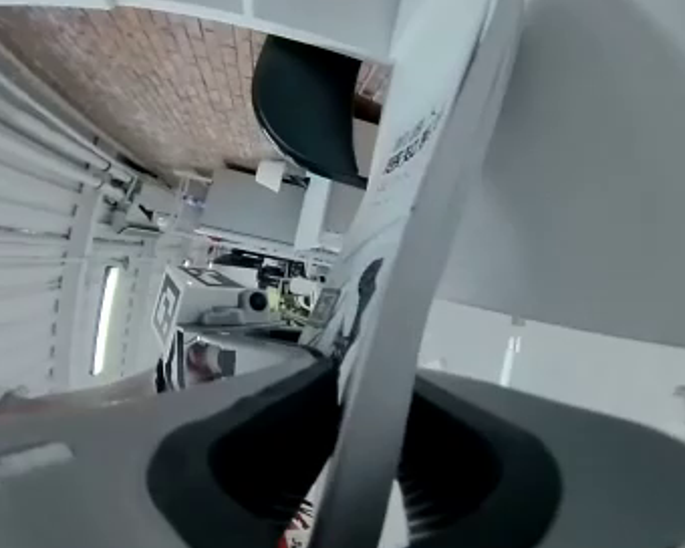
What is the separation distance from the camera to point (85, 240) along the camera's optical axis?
8.287ft

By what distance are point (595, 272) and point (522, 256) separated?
0.038 metres

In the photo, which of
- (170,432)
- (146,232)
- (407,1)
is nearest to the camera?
(170,432)

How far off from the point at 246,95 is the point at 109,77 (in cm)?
77.7

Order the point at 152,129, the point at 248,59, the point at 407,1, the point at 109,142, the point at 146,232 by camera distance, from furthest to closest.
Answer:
1. the point at 146,232
2. the point at 109,142
3. the point at 152,129
4. the point at 248,59
5. the point at 407,1

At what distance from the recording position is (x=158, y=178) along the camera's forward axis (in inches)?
128.02

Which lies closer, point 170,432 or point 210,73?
point 170,432

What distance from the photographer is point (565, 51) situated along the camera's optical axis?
102 mm

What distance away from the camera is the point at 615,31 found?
3.04 inches

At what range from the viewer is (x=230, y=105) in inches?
51.82

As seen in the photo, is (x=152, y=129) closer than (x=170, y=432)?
No

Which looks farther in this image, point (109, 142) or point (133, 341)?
point (133, 341)

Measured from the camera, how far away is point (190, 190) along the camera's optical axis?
269.6 cm

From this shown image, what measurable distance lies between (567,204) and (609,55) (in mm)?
72

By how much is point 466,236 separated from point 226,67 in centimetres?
125.9

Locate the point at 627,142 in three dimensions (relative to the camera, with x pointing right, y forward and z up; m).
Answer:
(0.106, 0.079, 0.044)

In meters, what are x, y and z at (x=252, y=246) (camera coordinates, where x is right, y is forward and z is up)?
(-0.749, 2.502, 0.215)

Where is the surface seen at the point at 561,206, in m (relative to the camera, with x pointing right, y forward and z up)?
(0.091, 0.107, 0.025)

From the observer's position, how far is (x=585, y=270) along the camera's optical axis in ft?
0.311

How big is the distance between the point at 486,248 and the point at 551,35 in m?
0.122

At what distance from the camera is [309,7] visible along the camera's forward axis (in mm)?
385

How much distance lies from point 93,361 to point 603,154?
4.114 meters

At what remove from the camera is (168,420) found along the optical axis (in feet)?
0.240
